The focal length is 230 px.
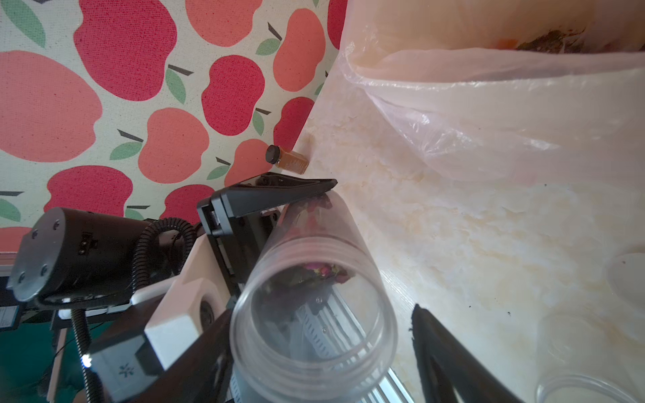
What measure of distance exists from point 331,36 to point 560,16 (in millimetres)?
498

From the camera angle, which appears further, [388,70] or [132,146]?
[132,146]

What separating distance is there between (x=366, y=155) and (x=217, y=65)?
0.392 m

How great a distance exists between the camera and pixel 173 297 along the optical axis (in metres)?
0.111

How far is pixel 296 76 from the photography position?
633 millimetres

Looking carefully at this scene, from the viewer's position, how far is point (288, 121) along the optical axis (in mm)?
691

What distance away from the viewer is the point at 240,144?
646 mm

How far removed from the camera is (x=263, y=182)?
0.653 feet

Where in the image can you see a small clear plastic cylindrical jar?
(314, 327)

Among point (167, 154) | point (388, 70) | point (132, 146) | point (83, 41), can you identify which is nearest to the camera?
point (388, 70)

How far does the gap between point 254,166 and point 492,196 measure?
0.603m

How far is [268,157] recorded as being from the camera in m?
0.551

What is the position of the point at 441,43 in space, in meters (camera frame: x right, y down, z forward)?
(0.128, -0.153, 0.245)

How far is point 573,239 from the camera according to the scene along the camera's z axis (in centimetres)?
26.3

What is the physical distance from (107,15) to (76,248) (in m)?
0.477

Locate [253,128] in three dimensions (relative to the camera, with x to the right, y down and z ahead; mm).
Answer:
(-200, -175, 641)

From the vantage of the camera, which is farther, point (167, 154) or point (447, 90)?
point (167, 154)

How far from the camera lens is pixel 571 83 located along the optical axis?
0.316 feet
